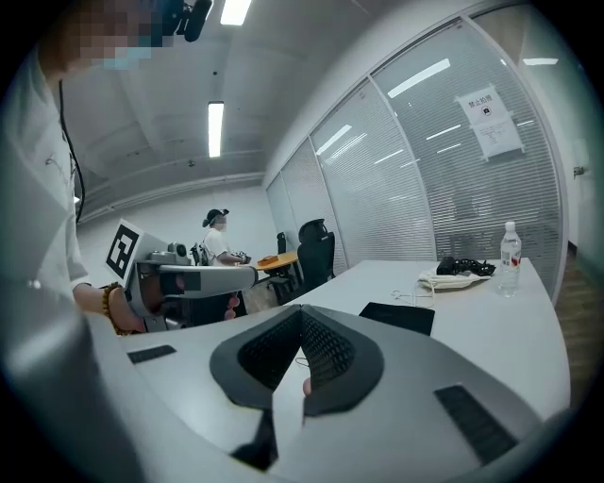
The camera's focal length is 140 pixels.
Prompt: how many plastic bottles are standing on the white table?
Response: There is one plastic bottle on the table.

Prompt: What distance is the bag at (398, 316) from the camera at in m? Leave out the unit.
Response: 0.37

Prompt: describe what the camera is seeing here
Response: A fisheye view over a gripper's black textured fingers shows an office with a white table, a person close by on the left holding another device with a black-and-white marker, someone in a dark hat further back, and glass partitions with blinds on the right.

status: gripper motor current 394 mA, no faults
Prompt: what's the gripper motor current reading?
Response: The gripper motor current is 394 mA.

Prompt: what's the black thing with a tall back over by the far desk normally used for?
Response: It's an office chair, normally used for sitting at a desk.

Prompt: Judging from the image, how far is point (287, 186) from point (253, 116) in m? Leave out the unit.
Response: 1.64

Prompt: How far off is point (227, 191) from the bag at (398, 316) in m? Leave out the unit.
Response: 3.97

